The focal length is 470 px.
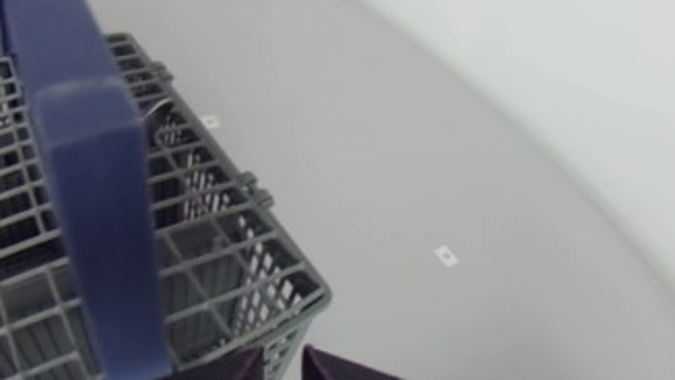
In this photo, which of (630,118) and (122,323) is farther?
(630,118)

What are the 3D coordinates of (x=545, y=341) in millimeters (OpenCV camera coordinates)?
(168, 116, 333)

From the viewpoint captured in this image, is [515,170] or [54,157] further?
[515,170]

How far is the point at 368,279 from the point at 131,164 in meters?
0.274

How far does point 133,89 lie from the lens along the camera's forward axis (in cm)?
21.9

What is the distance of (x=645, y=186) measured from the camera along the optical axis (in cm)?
46.6

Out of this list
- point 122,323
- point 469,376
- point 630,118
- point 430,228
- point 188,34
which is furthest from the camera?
point 188,34

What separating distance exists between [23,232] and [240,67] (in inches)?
15.18

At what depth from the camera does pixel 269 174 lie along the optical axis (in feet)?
1.254

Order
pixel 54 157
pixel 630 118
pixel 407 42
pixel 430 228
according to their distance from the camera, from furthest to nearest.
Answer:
pixel 407 42
pixel 630 118
pixel 430 228
pixel 54 157

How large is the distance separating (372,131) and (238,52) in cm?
18.7

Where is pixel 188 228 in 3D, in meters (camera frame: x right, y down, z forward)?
(-0.055, 0.014, 0.166)

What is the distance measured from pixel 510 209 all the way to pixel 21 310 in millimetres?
424

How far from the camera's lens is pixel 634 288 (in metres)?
0.422

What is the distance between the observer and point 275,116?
44.6 cm

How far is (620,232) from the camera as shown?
49.1cm

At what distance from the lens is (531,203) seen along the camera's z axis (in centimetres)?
46.7

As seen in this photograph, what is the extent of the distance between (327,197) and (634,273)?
355 millimetres

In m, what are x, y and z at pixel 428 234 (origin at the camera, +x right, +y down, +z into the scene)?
(0.076, 0.036, 0.383)

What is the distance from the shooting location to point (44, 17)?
0.244 ft

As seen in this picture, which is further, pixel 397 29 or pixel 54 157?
pixel 397 29

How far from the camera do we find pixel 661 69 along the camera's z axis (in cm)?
41.8

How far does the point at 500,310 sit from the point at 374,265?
4.25 inches
